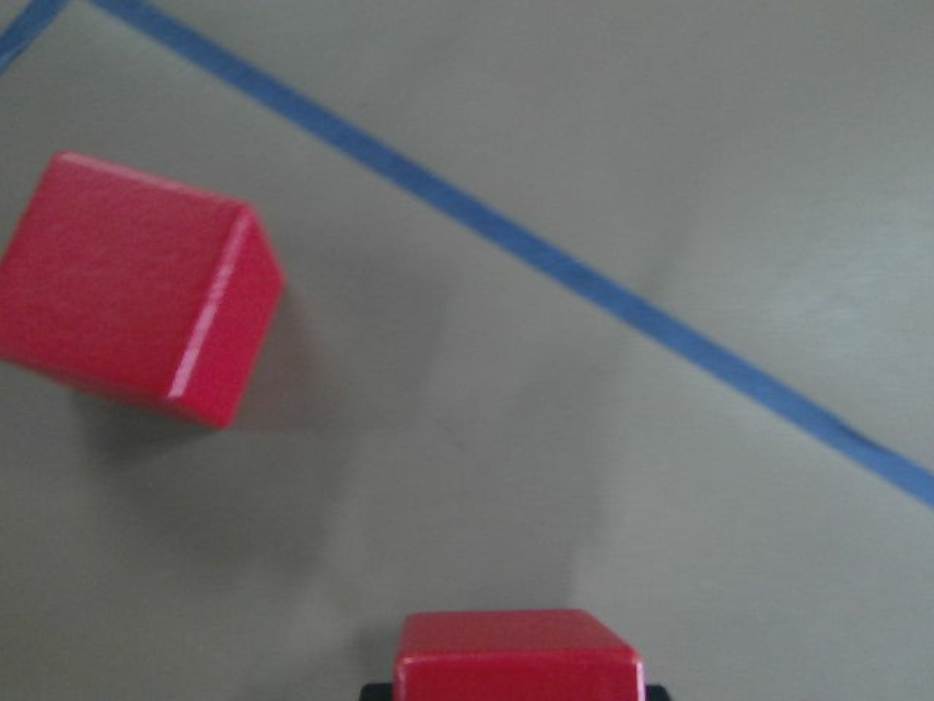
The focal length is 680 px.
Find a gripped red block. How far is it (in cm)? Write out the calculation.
Position in the image: (518, 659)
Edge pixels: (397, 654), (638, 654)
Size in the image = 638 − 397 = 241 px
Real size ≈ 5.1 cm
Distance = focal length × real size ÷ size in the image = 680 × 5.1 ÷ 241 = 14.4 cm
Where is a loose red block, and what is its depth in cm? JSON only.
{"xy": [133, 279], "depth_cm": 15.6}
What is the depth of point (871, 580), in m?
0.21
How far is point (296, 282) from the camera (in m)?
0.21
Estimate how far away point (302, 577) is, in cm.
19.5
